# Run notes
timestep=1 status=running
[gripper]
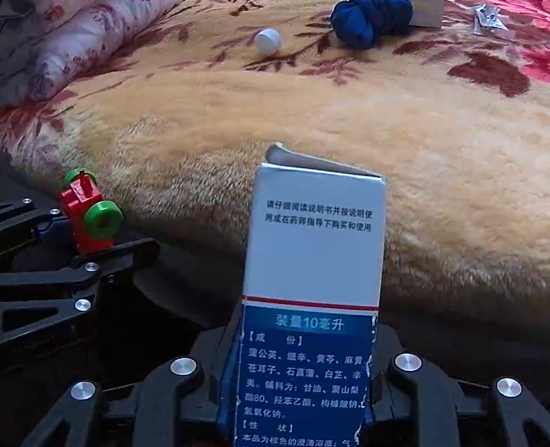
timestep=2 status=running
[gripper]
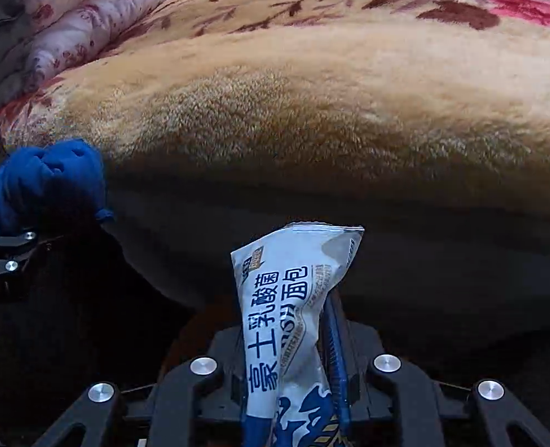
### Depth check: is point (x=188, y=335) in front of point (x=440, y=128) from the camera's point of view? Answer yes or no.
no

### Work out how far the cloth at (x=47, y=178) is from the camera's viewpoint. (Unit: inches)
6.0 inches

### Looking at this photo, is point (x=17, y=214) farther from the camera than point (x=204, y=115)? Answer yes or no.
no

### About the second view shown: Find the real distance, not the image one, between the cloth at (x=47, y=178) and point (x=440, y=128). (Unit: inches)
8.1 inches

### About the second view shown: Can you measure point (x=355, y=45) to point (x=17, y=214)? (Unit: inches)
9.5 inches

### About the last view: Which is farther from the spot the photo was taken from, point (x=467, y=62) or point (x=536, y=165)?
point (x=467, y=62)

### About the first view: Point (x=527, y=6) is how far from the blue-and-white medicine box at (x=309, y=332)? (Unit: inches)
30.0 inches

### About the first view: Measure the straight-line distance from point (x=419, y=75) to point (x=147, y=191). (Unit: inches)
11.6 inches

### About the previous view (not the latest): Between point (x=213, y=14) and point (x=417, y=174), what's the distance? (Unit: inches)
19.0 inches

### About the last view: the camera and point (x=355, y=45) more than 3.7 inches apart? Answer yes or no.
yes

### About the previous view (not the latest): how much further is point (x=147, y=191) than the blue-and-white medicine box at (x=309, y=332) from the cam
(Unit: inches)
7.0 inches

